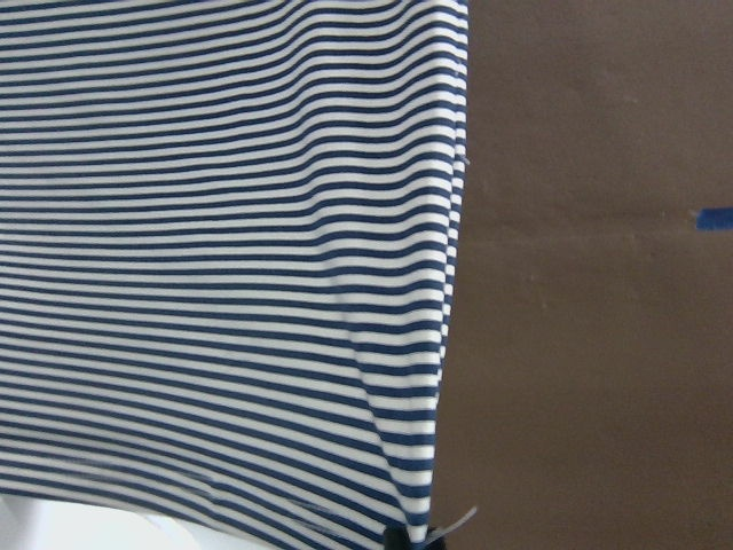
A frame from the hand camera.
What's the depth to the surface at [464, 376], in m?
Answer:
0.286m
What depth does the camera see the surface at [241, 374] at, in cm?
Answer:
17.8cm
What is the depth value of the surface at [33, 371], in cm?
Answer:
19.7cm
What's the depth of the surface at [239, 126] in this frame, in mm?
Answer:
209mm
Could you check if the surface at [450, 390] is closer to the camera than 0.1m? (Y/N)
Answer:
N
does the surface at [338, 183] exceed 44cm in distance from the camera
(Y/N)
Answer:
N
